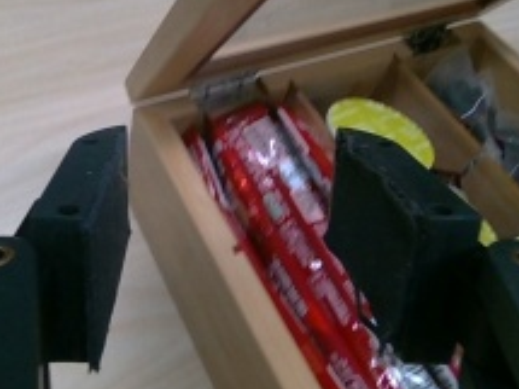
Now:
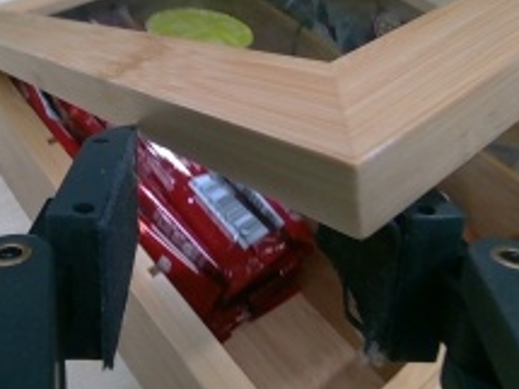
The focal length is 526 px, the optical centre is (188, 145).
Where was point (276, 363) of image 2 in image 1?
out of view
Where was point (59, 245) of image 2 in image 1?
on the gripper
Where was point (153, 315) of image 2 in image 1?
out of view
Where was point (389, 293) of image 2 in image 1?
on the gripper
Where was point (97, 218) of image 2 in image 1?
on the gripper
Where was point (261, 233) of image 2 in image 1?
out of view
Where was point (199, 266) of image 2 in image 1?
out of view
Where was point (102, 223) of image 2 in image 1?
on the gripper
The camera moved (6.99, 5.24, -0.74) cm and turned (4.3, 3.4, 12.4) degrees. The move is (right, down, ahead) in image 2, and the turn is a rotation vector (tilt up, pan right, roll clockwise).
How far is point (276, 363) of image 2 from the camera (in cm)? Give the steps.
Same point in image 1: out of view, so can't triangulate
Estimated depth ≈ 21.9 cm
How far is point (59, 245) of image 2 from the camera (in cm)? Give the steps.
Same point in image 1: it moves with the camera, so can't triangulate
Estimated depth ≈ 7.3 cm
